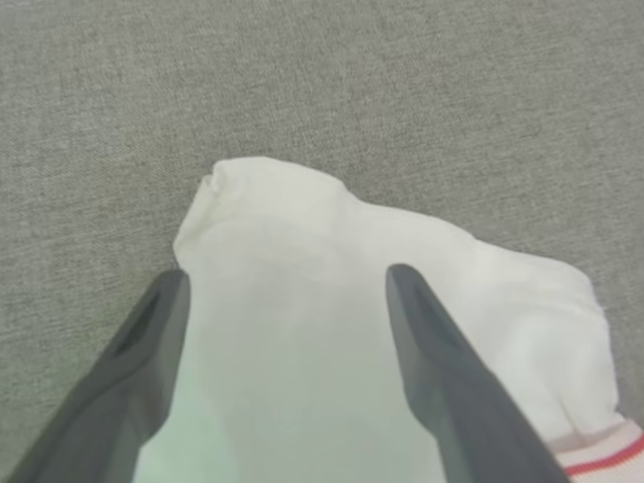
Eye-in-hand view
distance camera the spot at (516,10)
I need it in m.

About 0.185m

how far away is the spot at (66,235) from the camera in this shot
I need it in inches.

About 5.9in

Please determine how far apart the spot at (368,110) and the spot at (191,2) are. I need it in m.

About 0.075m

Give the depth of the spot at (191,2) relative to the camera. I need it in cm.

About 17.6cm

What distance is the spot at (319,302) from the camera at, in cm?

About 13.8cm

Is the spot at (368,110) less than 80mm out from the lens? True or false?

False

